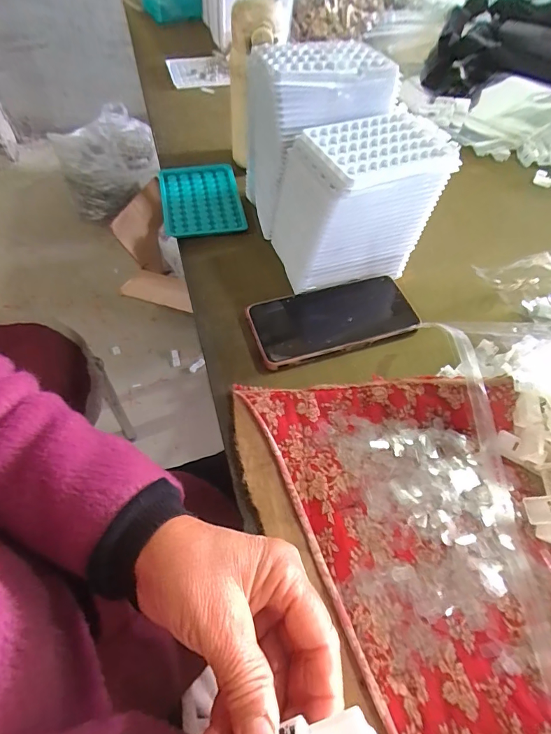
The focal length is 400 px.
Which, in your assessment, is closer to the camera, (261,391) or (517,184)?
(261,391)

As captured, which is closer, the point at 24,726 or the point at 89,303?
the point at 24,726

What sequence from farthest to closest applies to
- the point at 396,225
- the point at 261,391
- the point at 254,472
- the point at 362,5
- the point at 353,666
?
1. the point at 362,5
2. the point at 396,225
3. the point at 261,391
4. the point at 254,472
5. the point at 353,666

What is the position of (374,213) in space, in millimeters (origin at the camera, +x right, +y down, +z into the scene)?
(91, -141, 368)

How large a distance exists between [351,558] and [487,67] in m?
0.886

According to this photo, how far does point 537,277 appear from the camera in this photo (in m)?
0.429

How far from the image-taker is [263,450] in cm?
32.7

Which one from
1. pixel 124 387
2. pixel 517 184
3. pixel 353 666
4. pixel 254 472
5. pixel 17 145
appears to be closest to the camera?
pixel 353 666

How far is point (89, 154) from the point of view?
1337 millimetres

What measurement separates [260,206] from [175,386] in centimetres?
76.4

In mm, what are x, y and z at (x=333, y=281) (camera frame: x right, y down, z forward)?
(61, -89, 418)

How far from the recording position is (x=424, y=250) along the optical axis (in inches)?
18.00

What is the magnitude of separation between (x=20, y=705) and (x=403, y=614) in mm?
226

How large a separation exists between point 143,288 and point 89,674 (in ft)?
3.151

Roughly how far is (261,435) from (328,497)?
72 mm

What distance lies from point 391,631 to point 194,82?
78.4cm

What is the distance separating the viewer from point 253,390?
35.6 centimetres

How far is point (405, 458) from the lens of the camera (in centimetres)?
32.6

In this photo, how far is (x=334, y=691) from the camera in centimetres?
19.6

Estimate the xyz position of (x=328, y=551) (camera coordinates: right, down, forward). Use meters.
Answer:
(0.039, 0.133, 0.290)

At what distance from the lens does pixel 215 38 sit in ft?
2.459

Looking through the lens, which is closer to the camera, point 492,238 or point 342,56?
point 342,56

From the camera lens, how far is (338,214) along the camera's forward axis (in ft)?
1.151
